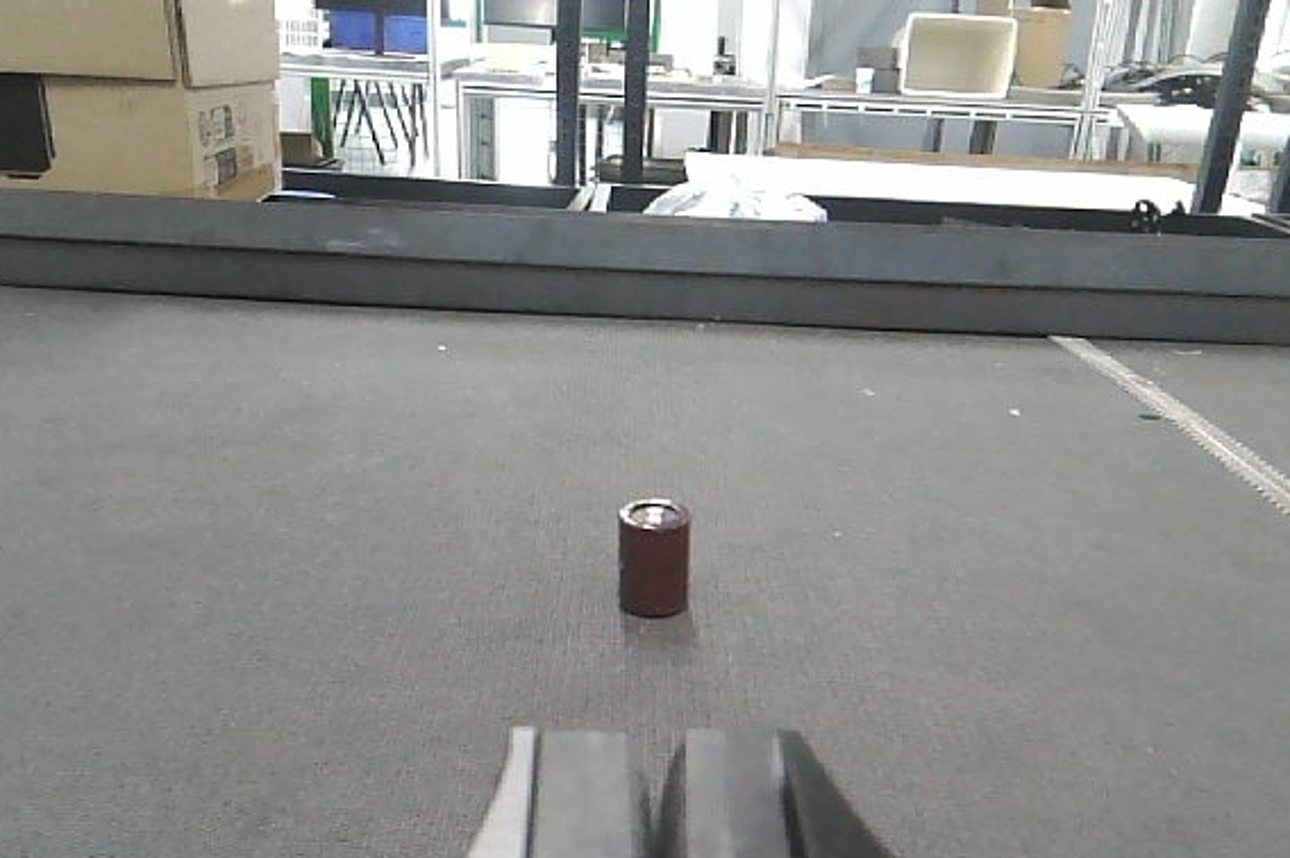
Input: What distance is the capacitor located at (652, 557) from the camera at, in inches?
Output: 17.6 in
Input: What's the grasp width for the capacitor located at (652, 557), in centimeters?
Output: 2.8 cm
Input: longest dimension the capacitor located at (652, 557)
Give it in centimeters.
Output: 5.1 cm
